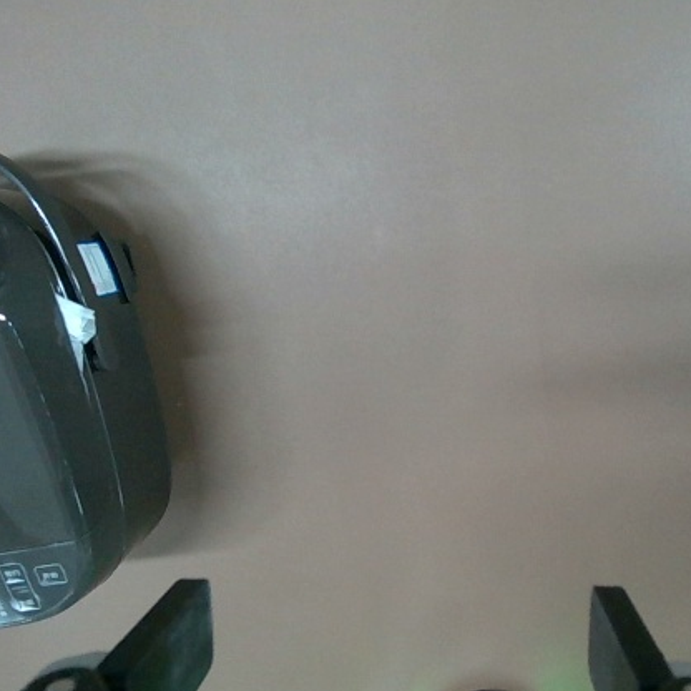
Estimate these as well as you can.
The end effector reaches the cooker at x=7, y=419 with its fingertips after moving 303 mm left, 6 mm up and 296 mm forward.
